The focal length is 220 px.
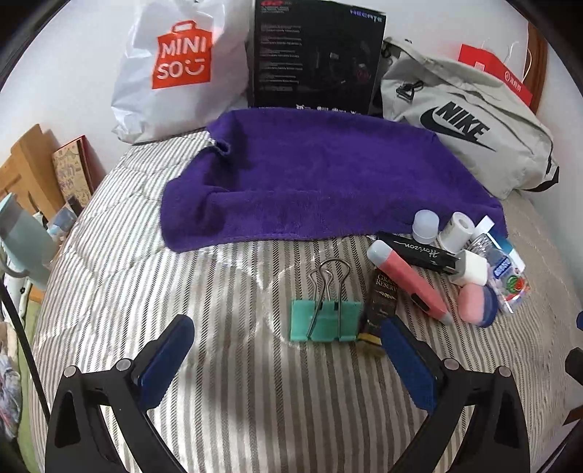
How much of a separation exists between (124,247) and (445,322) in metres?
0.279

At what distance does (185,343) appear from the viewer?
0.094 m

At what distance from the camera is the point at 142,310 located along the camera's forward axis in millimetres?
134

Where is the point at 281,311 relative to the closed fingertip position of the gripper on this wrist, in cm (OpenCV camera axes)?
(-0.4, 0.4, 1.1)

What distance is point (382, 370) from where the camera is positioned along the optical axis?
0.388 feet

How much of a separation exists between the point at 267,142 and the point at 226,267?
0.612 ft

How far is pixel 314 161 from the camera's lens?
0.789 ft

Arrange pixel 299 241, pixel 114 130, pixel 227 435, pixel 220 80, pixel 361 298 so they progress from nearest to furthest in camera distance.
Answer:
pixel 227 435
pixel 361 298
pixel 299 241
pixel 220 80
pixel 114 130

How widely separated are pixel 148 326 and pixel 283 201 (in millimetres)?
132

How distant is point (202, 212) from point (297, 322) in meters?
0.099

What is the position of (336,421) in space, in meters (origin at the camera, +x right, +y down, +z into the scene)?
(0.028, 0.097, 0.100)

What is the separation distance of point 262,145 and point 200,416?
285 mm

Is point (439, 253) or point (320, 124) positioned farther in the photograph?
point (320, 124)

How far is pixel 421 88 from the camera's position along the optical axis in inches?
10.24

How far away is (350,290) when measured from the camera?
0.154 m

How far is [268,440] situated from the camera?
0.092m

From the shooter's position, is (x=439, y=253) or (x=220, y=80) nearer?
(x=439, y=253)

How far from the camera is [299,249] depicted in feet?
0.571

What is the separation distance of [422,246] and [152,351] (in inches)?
7.83

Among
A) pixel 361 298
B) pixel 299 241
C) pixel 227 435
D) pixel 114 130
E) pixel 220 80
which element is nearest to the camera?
pixel 227 435

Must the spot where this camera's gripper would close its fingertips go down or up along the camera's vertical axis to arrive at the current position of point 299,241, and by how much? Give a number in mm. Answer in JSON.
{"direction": "up", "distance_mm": 44}

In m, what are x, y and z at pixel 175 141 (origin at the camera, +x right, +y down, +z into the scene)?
(-0.177, -0.175, 0.288)

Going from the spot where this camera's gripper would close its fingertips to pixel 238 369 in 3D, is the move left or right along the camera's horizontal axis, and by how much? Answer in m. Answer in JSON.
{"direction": "left", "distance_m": 0.030}

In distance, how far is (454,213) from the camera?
0.169 meters

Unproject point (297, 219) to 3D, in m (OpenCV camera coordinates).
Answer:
(0.007, -0.024, 0.164)

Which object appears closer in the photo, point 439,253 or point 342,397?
point 342,397

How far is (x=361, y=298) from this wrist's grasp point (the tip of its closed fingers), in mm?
56
